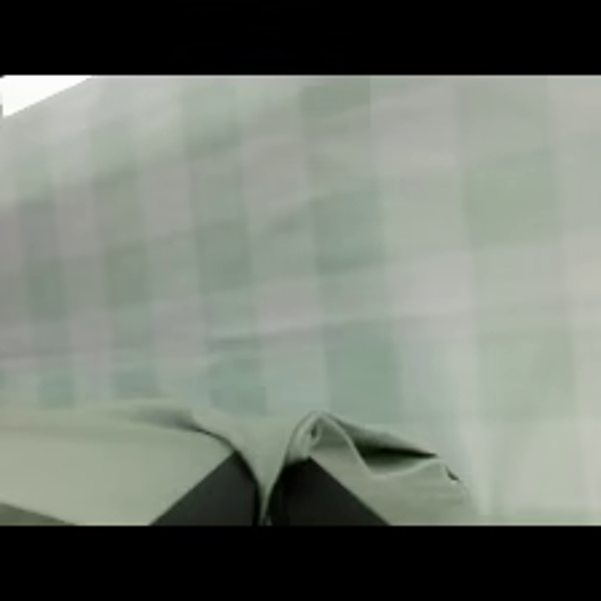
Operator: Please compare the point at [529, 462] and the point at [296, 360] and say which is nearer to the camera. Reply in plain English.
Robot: I'd say the point at [529, 462].
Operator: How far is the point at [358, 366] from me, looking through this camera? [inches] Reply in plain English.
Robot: I'd say 13.0 inches.
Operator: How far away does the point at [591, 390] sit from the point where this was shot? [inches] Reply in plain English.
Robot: 10.9 inches, roughly.
